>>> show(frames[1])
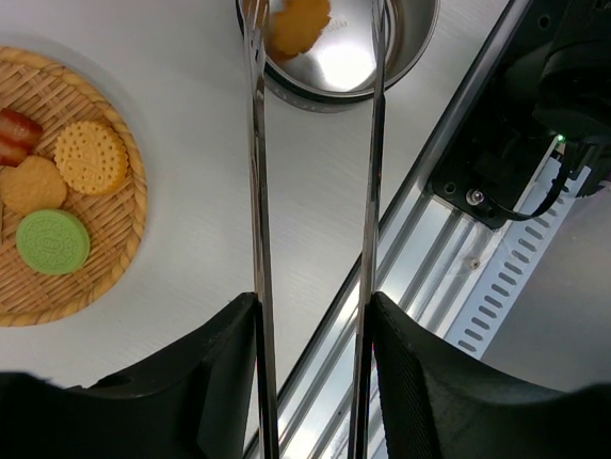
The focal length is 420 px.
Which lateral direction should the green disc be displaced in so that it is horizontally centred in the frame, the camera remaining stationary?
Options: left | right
right

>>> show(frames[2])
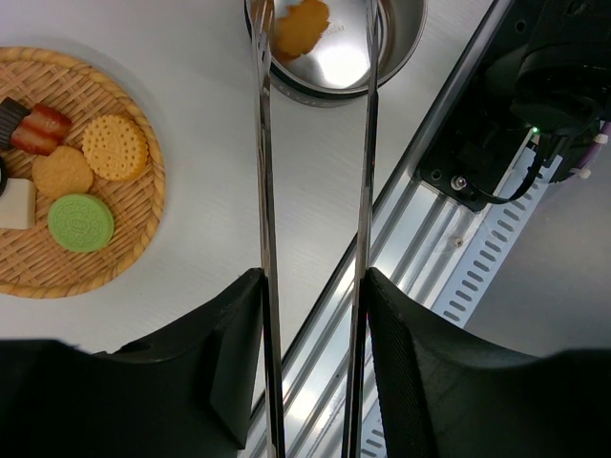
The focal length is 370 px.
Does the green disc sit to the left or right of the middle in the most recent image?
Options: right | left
left

